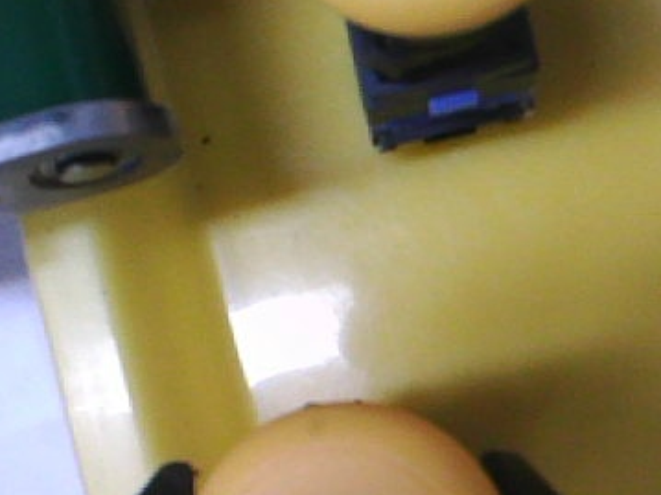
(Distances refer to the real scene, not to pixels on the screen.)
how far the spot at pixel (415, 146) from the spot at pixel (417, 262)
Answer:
About 23 millimetres
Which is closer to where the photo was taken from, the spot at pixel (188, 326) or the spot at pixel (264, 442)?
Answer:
The spot at pixel (264, 442)
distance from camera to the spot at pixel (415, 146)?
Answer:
About 182 millimetres
